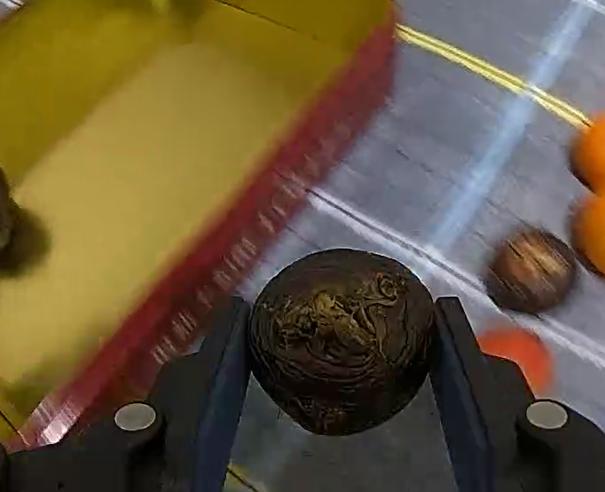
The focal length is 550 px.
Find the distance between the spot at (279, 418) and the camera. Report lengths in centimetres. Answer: about 18.8 cm
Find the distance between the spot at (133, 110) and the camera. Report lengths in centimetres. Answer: about 26.2 cm
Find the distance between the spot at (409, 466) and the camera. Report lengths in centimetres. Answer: about 17.6 cm
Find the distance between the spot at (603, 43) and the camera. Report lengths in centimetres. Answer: about 26.7 cm
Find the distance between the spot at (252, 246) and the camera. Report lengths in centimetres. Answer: about 20.3 cm
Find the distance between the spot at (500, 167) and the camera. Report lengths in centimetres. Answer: about 23.1 cm
